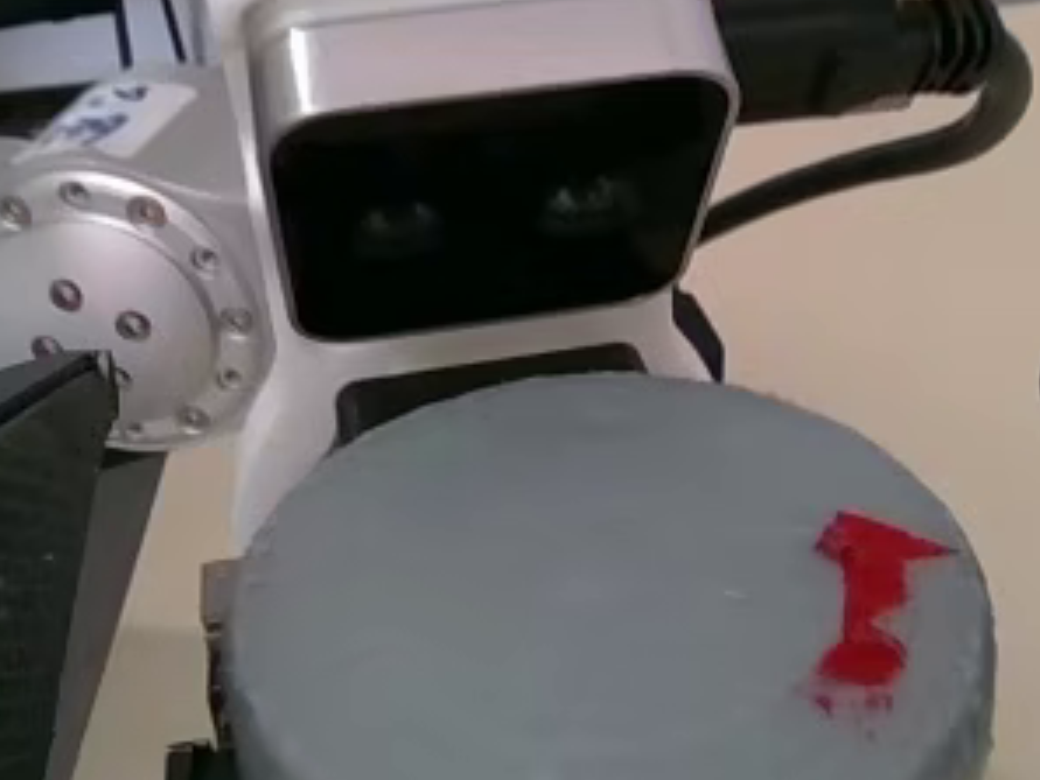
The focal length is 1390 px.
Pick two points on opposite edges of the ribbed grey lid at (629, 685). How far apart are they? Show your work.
Physical span ≈ 4.2 cm
Edge pixels: (232, 685), (989, 685)
Apparent span = 989 - 232 = 757 px
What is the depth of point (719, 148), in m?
0.124
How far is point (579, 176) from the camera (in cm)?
12.3
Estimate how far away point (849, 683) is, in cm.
7.3
